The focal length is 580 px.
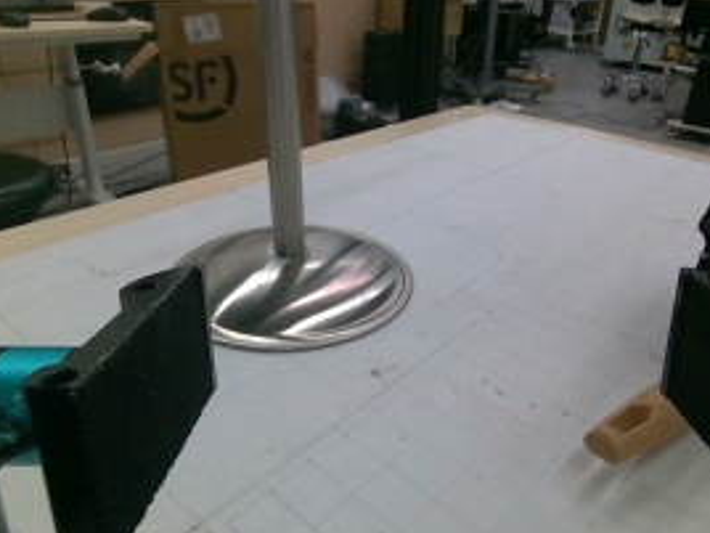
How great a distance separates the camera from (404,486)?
8.75 inches

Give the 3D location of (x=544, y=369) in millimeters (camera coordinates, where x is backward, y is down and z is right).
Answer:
(-283, 52, 95)

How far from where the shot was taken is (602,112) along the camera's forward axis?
3.424 metres

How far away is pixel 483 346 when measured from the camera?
0.301 m

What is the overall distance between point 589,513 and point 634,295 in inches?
6.96

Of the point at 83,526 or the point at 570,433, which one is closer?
the point at 83,526

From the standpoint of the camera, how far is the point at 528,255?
389 millimetres

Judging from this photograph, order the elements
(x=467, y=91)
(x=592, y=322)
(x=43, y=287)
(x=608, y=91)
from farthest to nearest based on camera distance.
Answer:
(x=608, y=91)
(x=467, y=91)
(x=43, y=287)
(x=592, y=322)

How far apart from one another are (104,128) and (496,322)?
261.5cm

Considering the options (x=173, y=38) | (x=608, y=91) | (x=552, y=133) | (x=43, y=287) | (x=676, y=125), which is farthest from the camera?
(x=608, y=91)

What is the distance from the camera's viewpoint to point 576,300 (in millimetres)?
340

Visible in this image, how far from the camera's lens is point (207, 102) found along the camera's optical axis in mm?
1920

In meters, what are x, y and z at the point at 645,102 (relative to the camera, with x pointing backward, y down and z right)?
(-3.626, -1.065, 1.883)

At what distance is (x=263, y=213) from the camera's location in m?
0.448

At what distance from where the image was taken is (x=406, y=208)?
461mm

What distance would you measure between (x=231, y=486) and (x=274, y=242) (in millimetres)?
158

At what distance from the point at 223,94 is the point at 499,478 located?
74.33 inches

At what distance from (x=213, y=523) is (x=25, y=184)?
1035mm

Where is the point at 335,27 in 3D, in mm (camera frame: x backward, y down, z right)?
(-3228, -1336, -106)

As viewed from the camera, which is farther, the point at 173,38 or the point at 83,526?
the point at 173,38

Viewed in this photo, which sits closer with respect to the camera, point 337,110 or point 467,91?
point 337,110

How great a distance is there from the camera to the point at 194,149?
1.978m

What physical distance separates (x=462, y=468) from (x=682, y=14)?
4202 mm
